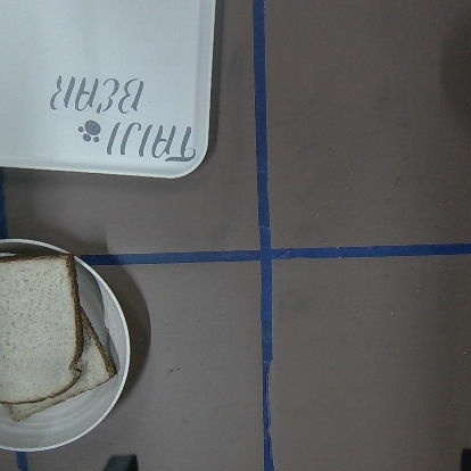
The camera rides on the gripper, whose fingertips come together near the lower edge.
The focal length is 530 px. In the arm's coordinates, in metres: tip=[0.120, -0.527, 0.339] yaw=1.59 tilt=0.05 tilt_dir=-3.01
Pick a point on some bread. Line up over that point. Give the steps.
Bread: pixel (13, 304)
Going straight down, the gripper lands at: (273, 310)
Offset right in the picture ≈ -0.227 m
Offset up in the picture ≈ 0.017 m
Picture right, in the arm's axes = (cos(yaw), sin(yaw)) = (cos(1.59), sin(1.59)) = (-0.019, 1.000)
Picture up, in the arm's axes = (-sin(yaw), cos(yaw)) = (-1.000, -0.019)
Move = offset right × picture right + offset up × picture up = -0.227 × (-0.019, 1.000) + 0.017 × (-1.000, -0.019) = (-0.013, -0.227) m
Goal = tip + move = (0.120, -0.527) + (-0.013, -0.227) = (0.107, -0.754) m
Length of the move = √((-0.013)² + (-0.227)²) = 0.227 m
Lined up before moving (within 0.02 m)? 0.227 ≥ 0.02, so no
